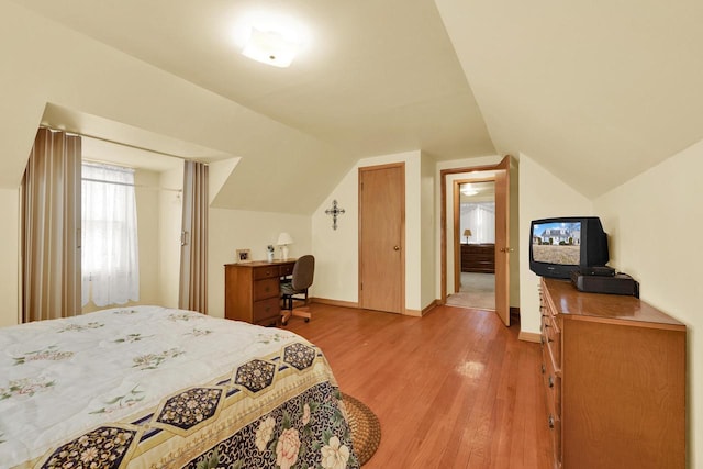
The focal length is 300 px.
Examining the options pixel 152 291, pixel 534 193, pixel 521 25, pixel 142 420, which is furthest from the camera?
pixel 152 291

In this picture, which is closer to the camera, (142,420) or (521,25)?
(142,420)

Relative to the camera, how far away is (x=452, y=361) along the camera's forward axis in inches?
107

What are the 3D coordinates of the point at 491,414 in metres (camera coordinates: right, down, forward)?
(0.91, 1.17, 1.91)

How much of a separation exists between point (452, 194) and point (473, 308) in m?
2.22

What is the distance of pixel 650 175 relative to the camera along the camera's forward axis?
4.78ft

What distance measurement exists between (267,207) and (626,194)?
3.85 meters

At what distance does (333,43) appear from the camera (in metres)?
1.86

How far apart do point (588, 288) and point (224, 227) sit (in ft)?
12.1

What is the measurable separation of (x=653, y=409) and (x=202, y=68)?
3.10 metres

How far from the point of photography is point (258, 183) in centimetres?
384

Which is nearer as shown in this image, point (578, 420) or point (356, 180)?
point (578, 420)

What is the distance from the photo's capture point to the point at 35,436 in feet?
2.31

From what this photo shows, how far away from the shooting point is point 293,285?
12.8 feet

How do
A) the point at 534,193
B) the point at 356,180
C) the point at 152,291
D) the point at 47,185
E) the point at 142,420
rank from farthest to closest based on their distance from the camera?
the point at 356,180
the point at 152,291
the point at 534,193
the point at 47,185
the point at 142,420

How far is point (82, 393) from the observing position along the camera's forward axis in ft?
2.97

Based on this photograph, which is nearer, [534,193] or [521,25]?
[521,25]

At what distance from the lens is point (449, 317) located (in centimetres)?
412

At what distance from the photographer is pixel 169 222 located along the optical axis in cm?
385

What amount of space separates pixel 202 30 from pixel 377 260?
351cm

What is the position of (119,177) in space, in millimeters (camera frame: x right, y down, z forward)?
(-2778, -683, 3537)

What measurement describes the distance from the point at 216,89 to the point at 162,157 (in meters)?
1.41

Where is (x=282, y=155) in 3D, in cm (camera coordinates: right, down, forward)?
(-86, -99, 369)
